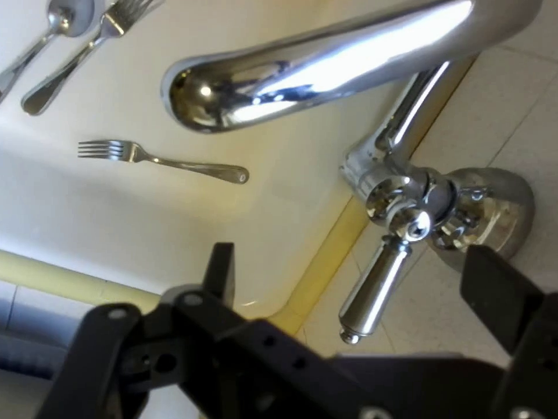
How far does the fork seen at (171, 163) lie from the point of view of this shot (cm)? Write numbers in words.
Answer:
Fifty-five centimetres
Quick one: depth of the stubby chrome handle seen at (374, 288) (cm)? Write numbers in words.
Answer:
Twenty centimetres
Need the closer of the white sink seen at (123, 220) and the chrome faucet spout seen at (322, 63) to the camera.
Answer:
The chrome faucet spout
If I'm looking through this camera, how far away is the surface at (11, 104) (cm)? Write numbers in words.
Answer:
Fifty centimetres
